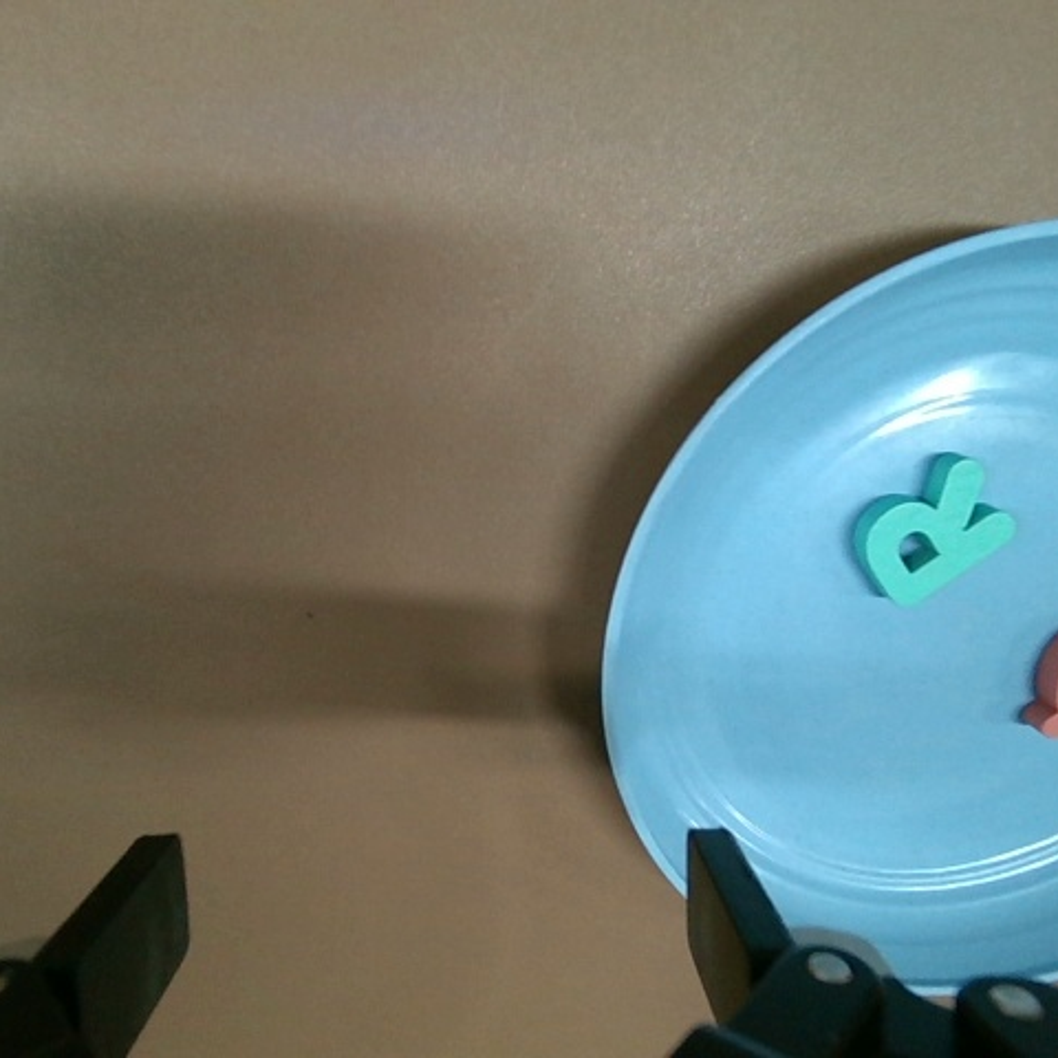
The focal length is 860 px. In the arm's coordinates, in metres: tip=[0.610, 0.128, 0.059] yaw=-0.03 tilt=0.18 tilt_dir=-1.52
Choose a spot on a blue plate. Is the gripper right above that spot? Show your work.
Blue plate: at (794, 710)
Going straight down, the gripper lands at: (446, 692)
Gap right in the picture ≈ 0.091 m
Gap up in the picture ≈ -0.005 m
Picture right, in the arm's axes = (cos(yaw), sin(yaw)) = (cos(-0.03), sin(-0.03)) = (1.000, -0.030)
Picture up, in the arm's axes = (-sin(yaw), cos(yaw)) = (0.030, 1.000)
Move = gap right × picture right + gap up × picture up = 0.091 × (1.000, -0.030) + (-0.005) × (0.030, 1.000) = (0.091, -0.008) m
New position = tip + move = (0.610, 0.128) + (0.091, -0.008) = (0.701, 0.120) m
Distance to move = √(0.091² + (-0.008)²) = 0.091 m
Lined up (within 0.02 m)? 0.091 ≥ 0.02, so no
